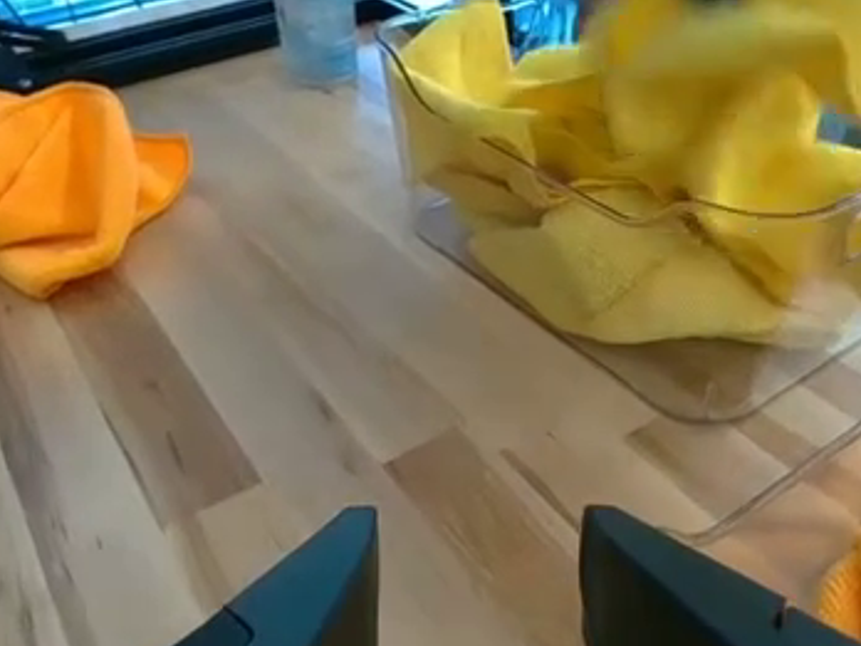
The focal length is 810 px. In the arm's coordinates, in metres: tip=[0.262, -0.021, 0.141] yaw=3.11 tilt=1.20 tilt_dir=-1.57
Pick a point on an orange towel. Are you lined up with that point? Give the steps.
Orange towel: pixel (1, 179)
Spot straight below the gripper: below the image
Offset right in the image ≈ -0.247 m
Offset up in the image ≈ 0.339 m
Image right, in the arm's axes = (cos(yaw), sin(yaw)) = (cos(3.11), sin(3.11)) = (-1.000, 0.032)
Image up, in the arm's axes = (-sin(yaw), cos(yaw)) = (-0.032, -1.000)
Move = offset right × image right + offset up × image up = -0.247 × (-1.000, 0.032) + 0.339 × (-0.032, -1.000) = (0.236, -0.347) m
Target = tip + move = (0.262, -0.021) + (0.236, -0.347) = (0.498, -0.368) m
Distance to move = √(0.236² + (-0.347)²) = 0.420 m
Lined up (within 0.02 m)? 0.420 ≥ 0.02, so no
